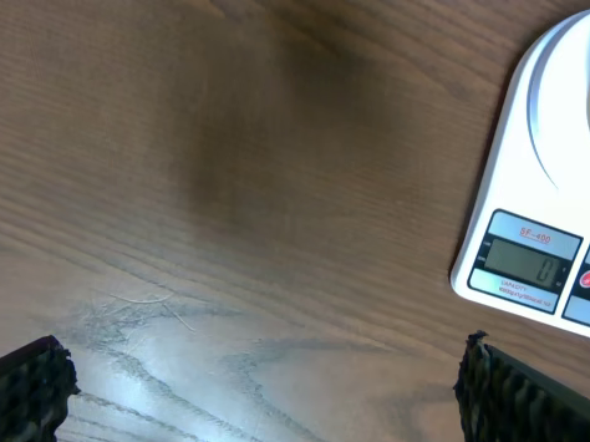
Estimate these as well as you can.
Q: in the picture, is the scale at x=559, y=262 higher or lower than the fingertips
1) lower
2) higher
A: 2
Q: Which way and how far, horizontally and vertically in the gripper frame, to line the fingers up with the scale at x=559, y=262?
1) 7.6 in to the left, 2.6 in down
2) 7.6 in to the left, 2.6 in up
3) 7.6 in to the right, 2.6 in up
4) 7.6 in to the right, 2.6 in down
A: 4
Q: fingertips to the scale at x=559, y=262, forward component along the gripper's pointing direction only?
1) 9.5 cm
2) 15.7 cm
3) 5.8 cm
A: 2
